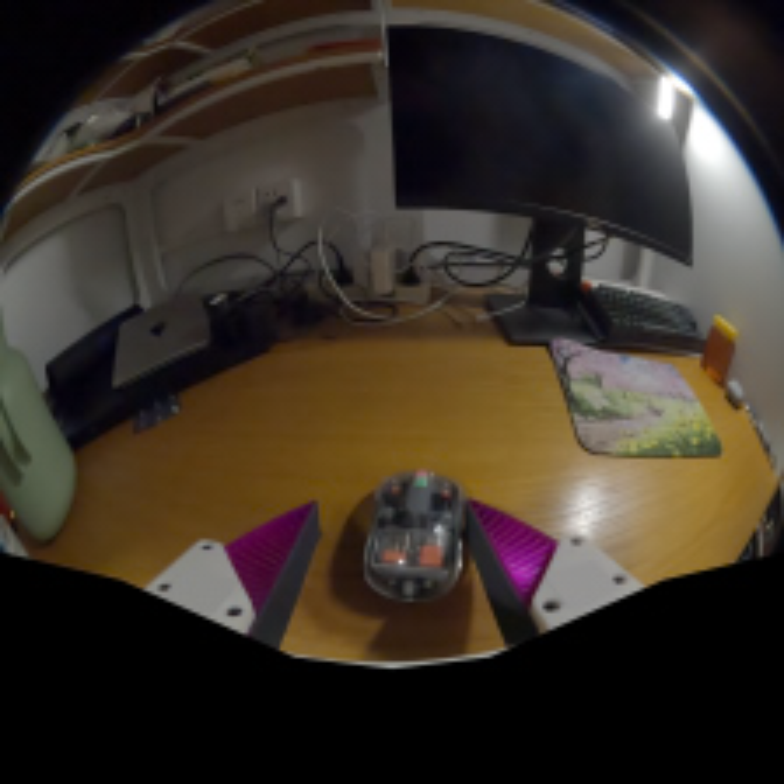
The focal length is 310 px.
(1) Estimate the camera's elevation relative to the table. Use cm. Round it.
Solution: 20 centimetres.
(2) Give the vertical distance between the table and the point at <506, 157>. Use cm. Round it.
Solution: 26 centimetres.
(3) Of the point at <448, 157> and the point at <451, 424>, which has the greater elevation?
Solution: The point at <448, 157>.
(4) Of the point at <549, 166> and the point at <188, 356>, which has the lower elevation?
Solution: The point at <188, 356>.
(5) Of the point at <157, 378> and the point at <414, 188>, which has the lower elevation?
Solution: The point at <157, 378>.
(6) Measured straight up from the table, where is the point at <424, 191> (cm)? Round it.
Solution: 20 centimetres.
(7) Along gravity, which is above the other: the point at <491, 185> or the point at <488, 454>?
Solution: The point at <491, 185>.
